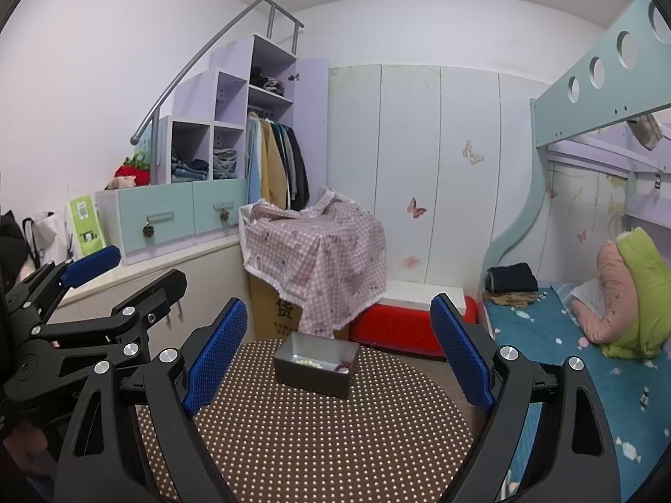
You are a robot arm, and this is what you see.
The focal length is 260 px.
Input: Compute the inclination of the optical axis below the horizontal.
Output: 15 degrees
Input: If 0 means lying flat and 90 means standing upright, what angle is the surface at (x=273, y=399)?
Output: 0 degrees
